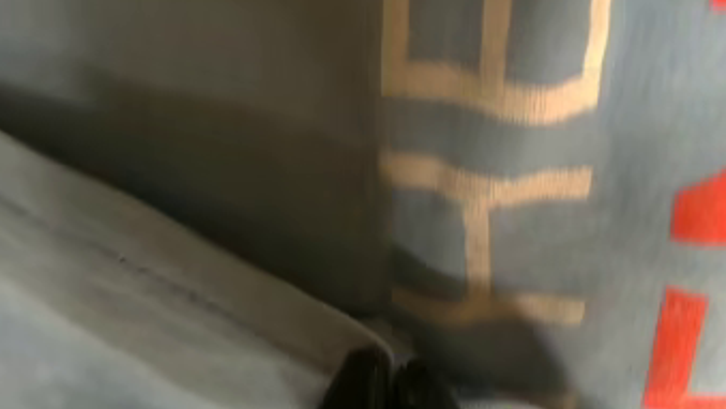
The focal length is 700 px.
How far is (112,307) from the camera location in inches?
4.78

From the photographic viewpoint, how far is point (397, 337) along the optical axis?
121 millimetres

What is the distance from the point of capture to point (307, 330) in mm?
119

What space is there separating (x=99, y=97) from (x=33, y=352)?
0.180 feet

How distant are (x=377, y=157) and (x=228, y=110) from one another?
0.075ft

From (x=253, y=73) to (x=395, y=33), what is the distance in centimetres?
2.1

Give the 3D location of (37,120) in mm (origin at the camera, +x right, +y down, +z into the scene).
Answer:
(-50, -13, 108)

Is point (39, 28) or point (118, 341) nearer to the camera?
point (39, 28)

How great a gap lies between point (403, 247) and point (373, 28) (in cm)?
3.6

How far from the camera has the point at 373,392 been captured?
8.3 centimetres

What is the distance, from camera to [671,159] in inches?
3.74

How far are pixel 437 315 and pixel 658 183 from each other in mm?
42

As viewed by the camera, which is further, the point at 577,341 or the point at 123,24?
the point at 577,341

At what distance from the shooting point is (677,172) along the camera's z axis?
0.315 ft

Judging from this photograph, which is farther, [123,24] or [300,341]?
[300,341]

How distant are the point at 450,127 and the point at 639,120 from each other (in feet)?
0.084

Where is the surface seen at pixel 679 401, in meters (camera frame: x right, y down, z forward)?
(0.055, 0.034, 0.122)

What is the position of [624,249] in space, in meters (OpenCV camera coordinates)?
(0.040, 0.007, 0.105)

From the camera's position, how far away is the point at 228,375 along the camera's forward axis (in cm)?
12.5

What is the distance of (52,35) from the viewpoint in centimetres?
9.9

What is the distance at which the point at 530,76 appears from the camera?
0.091m
